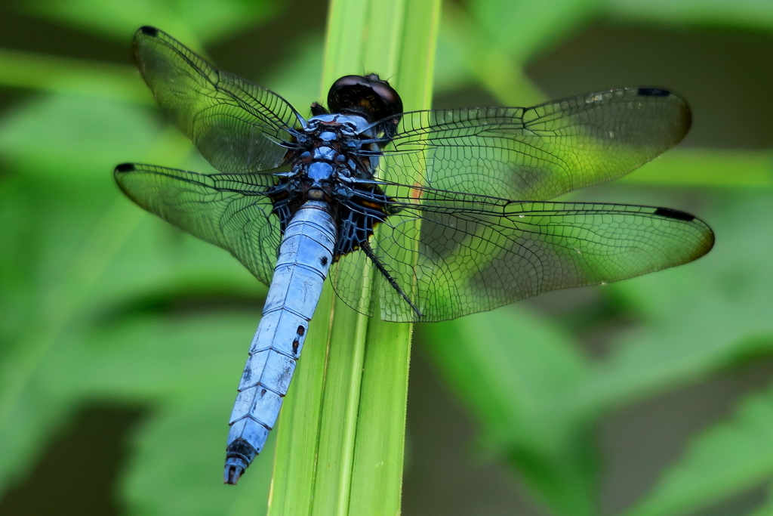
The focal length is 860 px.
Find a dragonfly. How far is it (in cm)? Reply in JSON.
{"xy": [397, 202], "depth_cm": 8.1}
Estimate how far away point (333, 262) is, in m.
0.082
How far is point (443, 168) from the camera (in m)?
0.083
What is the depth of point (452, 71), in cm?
10.7
